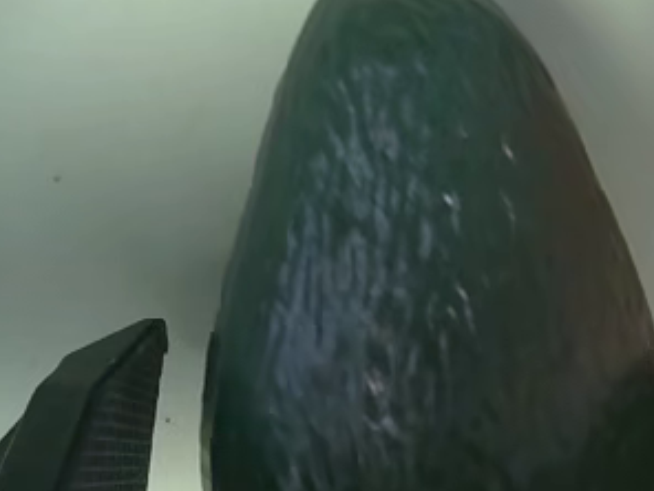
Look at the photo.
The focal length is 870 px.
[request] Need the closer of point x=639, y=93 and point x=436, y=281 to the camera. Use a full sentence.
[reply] Looking at point x=639, y=93 and point x=436, y=281, what sits nearer the lens is point x=436, y=281.
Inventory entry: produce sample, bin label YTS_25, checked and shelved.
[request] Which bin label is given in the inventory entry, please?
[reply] YTS_25
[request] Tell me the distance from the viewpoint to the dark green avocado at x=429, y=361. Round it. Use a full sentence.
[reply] Seen from the camera, the dark green avocado at x=429, y=361 lies at a depth of 10 cm.
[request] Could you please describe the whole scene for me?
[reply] A large, dark green object with a glossy, slightly wrinkled skin, which looks like an avocado, fills much of the view and narrows towards the top. It is seen against a plain, pale background with a couple of small dark specks. Part of a dark, ridged gripper finger shows at the lower left.
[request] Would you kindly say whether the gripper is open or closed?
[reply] I can't tell for certain, because only one gripper finger is clearly visible.
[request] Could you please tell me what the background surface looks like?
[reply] Plain, pale greyish-white surface
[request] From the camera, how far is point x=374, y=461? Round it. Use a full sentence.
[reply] From the lens, point x=374, y=461 is about 10 cm away.
